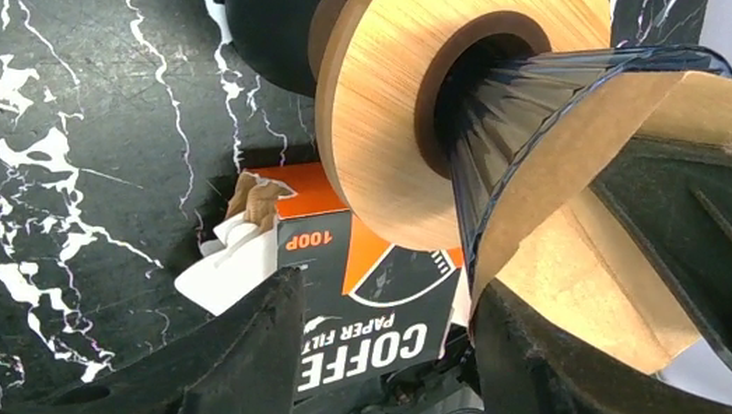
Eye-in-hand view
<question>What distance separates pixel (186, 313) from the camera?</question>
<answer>36.3 cm or so.</answer>
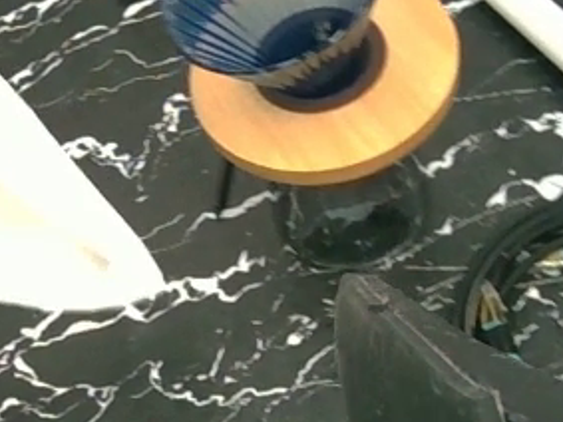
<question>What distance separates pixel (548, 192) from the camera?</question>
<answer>50.2 cm or so.</answer>
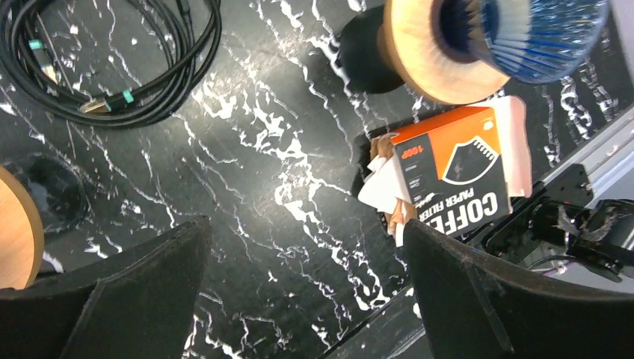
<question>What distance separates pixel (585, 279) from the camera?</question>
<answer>50.8 cm or so.</answer>
